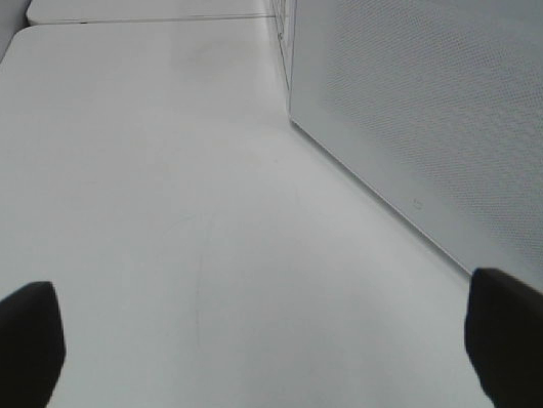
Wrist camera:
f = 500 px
camera range to the spot at pixel (x=463, y=392) - 371 mm
the spot at pixel (x=304, y=105) distance from the spot at pixel (x=403, y=310) - 222 mm
the spot at pixel (x=328, y=131) vs the spot at pixel (x=447, y=93) closest - the spot at pixel (x=447, y=93)
closer to camera (the spot at pixel (x=319, y=253) vs the spot at pixel (x=304, y=105)) - the spot at pixel (x=319, y=253)
shallower of the spot at pixel (x=459, y=83) and the spot at pixel (x=403, y=310) - the spot at pixel (x=459, y=83)
